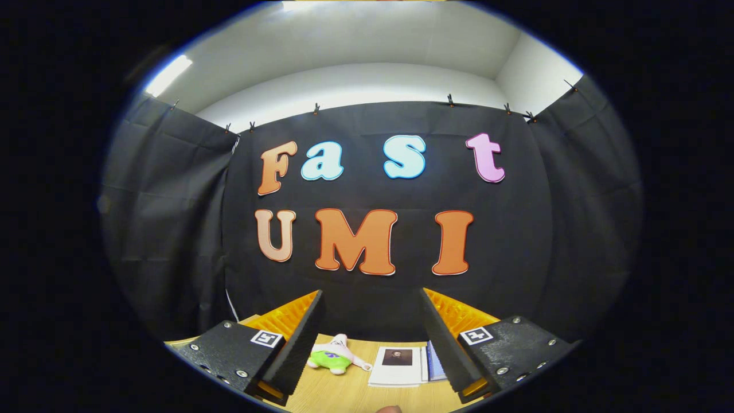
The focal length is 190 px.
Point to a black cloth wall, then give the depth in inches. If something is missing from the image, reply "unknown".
column 373, row 195, 33.1 inches
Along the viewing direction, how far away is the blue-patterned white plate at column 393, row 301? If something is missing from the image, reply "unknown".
unknown
